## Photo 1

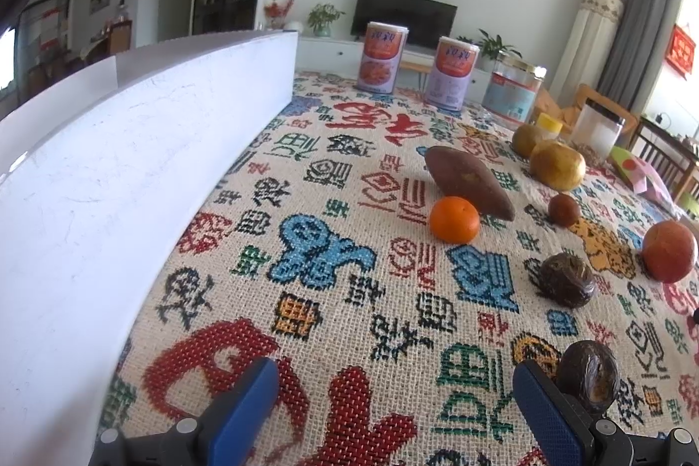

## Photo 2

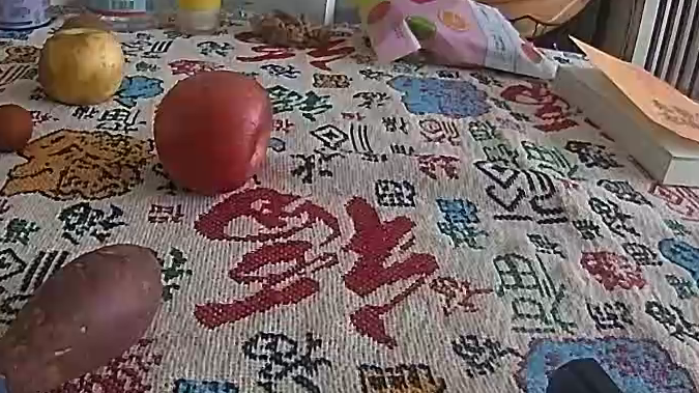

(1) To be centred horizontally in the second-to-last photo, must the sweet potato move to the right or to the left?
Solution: left
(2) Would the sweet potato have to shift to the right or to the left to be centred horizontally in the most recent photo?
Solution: right
